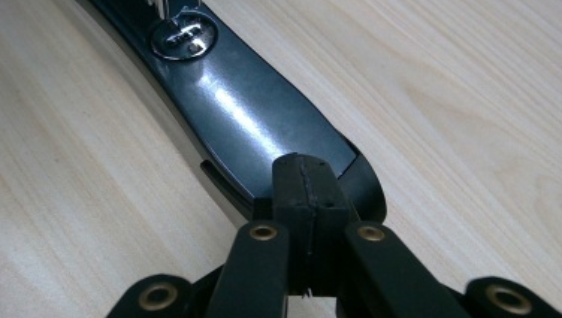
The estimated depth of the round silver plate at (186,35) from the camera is 13.1 centimetres.
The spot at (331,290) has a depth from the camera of 7.9 centimetres.
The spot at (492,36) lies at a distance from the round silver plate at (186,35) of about 17.5 centimetres.
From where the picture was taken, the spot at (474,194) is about 14.7 centimetres away.
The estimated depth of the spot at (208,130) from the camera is 11.9 centimetres.
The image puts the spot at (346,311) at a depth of 7.3 centimetres.
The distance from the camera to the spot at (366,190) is 12.0 centimetres.
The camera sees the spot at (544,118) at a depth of 17.5 centimetres.
